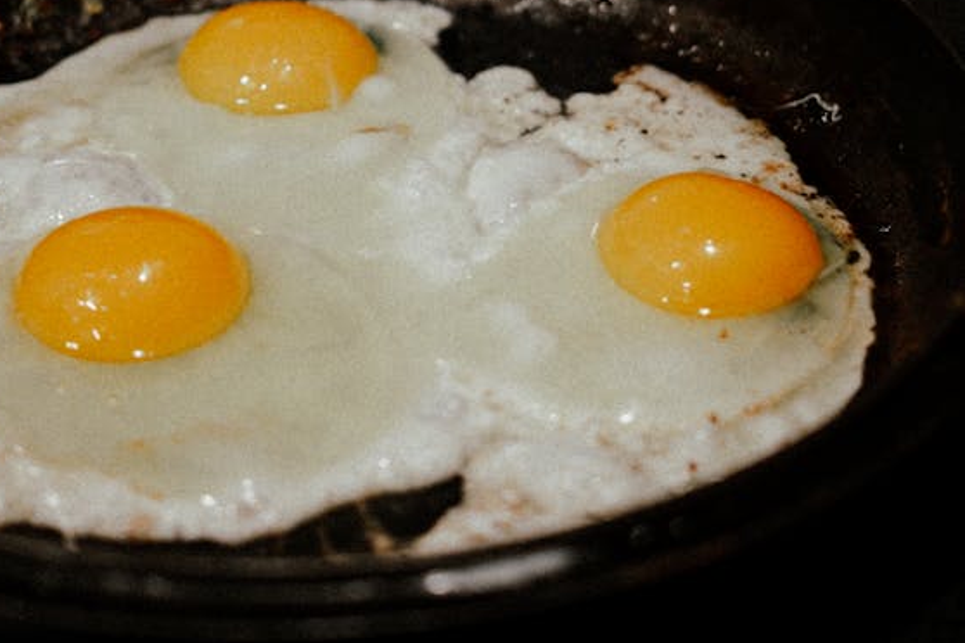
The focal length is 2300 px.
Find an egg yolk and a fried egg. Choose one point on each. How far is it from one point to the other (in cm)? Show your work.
Egg yolk: at (130, 286), depth ≈ 39.6 cm
Fried egg: at (336, 289), depth ≈ 41.2 cm
Offset across the image ≈ 3.6 cm
Depth offset = 41.2 - 39.6 = 1.6 cm
Straight-line distance = √(offset across the image² + depth offset²) = √(3.6² + 1.6²) = 3.9 cm
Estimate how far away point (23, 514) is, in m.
0.368
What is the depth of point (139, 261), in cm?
40.1
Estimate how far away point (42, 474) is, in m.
0.374
